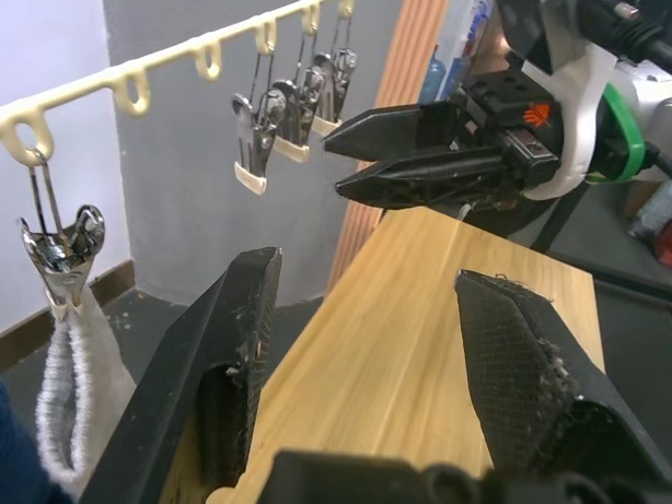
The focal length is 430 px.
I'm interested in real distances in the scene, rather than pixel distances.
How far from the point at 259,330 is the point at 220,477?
2.4cm

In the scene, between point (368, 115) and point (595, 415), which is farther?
point (368, 115)

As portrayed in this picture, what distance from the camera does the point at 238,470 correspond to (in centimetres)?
6.9

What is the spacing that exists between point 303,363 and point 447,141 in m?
0.226

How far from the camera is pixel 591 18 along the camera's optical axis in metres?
0.144

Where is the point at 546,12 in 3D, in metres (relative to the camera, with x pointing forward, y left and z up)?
(0.151, -0.076, 0.086)

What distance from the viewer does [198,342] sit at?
0.214 ft

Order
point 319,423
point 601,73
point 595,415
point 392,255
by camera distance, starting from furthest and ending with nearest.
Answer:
point 392,255, point 319,423, point 601,73, point 595,415

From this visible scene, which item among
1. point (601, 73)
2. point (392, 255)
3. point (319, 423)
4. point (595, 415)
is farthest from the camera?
point (392, 255)

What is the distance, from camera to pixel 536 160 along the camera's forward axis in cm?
16.4

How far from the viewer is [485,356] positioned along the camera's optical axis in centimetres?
8.6

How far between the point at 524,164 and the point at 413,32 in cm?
40.9

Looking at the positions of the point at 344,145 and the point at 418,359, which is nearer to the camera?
the point at 344,145

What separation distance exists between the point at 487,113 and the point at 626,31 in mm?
54

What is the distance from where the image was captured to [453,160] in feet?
0.557

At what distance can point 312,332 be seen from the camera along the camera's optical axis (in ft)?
1.279

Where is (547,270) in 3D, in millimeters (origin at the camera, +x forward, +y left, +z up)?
(515, -257, -23)

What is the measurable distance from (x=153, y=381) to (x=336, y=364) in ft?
1.037

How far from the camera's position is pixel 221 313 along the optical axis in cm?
7.1

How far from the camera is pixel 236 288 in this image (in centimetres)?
7.6

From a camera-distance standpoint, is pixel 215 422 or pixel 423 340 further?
pixel 423 340

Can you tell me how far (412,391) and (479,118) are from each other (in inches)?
9.44

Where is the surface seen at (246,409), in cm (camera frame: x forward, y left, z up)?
(6.5, 1.4, -2.4)
